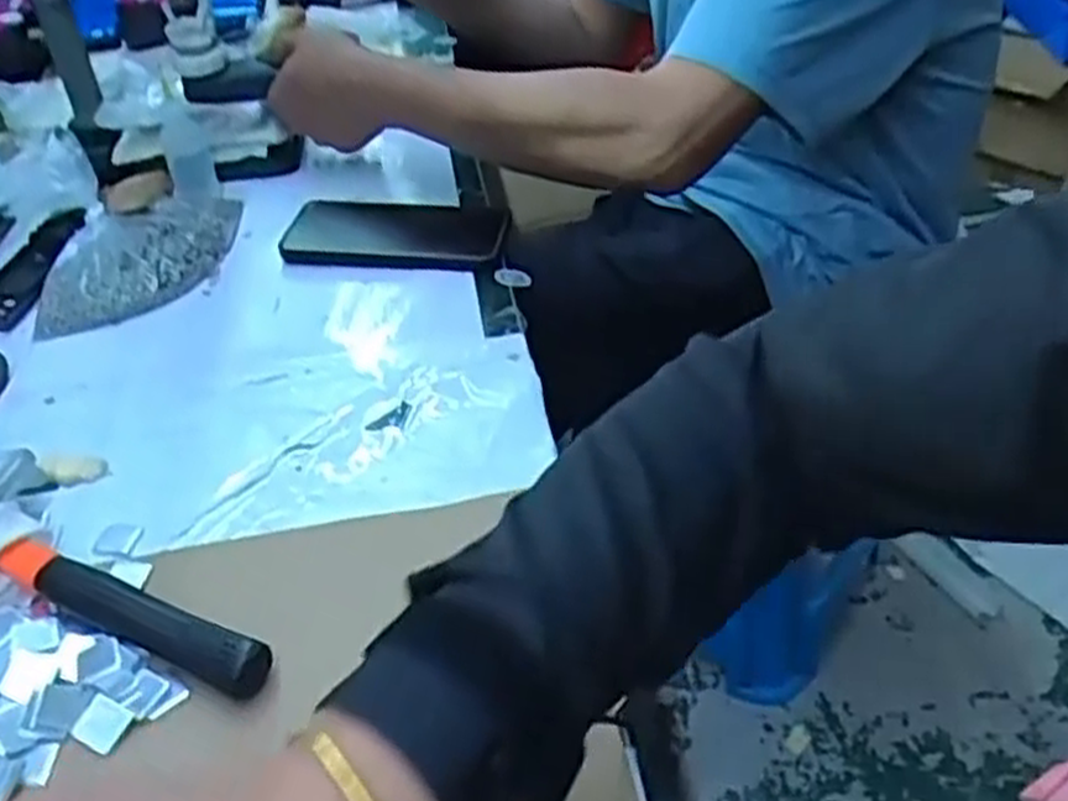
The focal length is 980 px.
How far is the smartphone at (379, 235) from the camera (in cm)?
76.2
